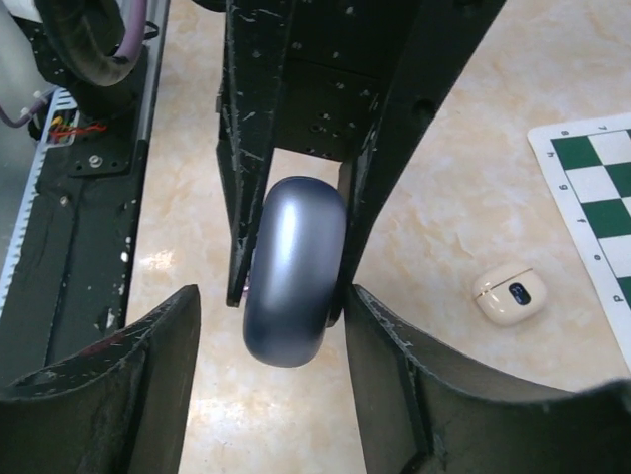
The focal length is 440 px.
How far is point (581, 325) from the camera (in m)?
0.347
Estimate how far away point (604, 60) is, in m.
0.469
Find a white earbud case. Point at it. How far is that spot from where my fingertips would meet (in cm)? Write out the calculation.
Where the fingertips would meet: at (272, 296), depth ≈ 14.9 cm
White earbud case: at (510, 296), depth ≈ 34.1 cm
Forward = object depth − fingertip depth = 34.1 − 14.9 = 19.2 cm
Right of the fingertips ≈ 18.2 cm
Down from the fingertips ≈ 2.7 cm
Distance = √(forward² + right² + down²) = √(19.2² + 18.2² + 2.7²) = 26.6 cm
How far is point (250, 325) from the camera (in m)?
0.132
